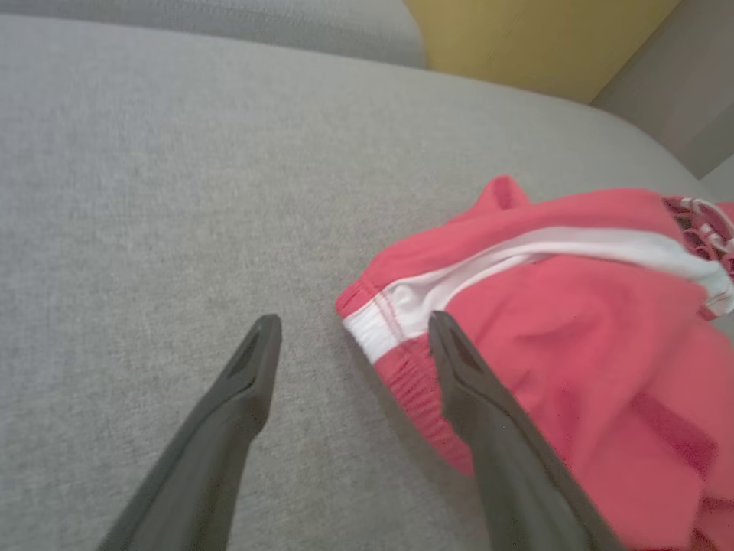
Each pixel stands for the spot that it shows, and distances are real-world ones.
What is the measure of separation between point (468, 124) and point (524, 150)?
0.052m

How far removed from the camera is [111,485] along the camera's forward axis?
10.1cm

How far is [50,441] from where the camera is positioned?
0.101m

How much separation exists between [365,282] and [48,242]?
11.9 centimetres

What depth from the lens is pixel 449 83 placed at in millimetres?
358

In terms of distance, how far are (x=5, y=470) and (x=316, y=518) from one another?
0.091 metres

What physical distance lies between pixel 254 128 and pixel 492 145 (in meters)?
0.183

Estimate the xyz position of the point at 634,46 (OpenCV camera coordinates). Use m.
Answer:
(0.425, -0.364, 0.599)

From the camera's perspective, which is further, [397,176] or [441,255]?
[397,176]

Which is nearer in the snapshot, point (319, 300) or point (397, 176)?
point (319, 300)

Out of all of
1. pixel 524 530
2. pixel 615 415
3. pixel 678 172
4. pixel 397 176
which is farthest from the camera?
pixel 678 172

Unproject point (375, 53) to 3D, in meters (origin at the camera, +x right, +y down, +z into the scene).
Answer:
(0.010, -0.287, 0.490)

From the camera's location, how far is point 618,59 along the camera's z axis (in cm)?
61.2

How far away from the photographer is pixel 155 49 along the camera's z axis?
230 mm

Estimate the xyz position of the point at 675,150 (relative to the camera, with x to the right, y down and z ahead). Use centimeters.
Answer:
(50.3, -20.4, 61.5)

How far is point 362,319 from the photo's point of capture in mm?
129

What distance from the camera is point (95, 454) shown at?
0.339 ft

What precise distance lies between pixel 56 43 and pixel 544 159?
1.130ft

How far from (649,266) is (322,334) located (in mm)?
131

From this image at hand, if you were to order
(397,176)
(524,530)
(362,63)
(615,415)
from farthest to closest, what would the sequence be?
(362,63) > (397,176) > (615,415) > (524,530)

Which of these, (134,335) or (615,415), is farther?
(134,335)

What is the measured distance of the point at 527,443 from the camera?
6.5cm

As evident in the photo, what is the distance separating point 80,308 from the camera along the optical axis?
0.123 m
